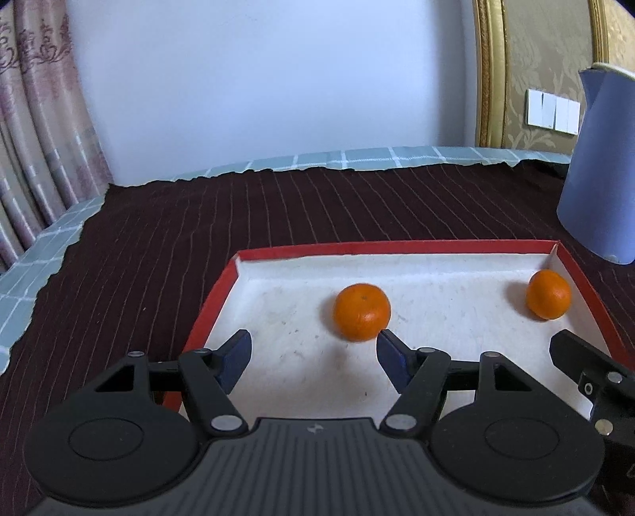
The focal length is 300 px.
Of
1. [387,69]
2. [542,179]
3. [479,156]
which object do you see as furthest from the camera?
[387,69]

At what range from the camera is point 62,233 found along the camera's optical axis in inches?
18.38

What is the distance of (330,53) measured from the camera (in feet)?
1.98

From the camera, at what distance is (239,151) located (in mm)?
819

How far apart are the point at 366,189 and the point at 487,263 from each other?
0.674 ft

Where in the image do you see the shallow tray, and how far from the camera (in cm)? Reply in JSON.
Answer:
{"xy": [397, 248], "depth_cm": 24.5}

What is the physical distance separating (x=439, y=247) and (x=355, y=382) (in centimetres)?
13.4

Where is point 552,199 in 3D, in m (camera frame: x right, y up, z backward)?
(0.361, 0.097, -0.336)

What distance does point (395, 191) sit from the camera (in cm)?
38.4

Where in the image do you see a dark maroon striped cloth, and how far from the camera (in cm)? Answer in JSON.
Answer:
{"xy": [198, 237], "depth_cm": 35.4}

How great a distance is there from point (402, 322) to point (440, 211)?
0.594 ft

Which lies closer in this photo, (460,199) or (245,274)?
(245,274)

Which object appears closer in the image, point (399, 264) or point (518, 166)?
point (399, 264)

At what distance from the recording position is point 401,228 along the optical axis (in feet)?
1.05

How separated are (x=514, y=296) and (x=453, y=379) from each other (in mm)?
186

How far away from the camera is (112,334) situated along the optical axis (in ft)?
0.80

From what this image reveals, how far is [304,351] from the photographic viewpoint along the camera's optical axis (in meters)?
0.21

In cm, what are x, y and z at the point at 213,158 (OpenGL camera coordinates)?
(-31.3, 32.6, -84.0)

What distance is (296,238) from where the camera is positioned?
0.33 metres
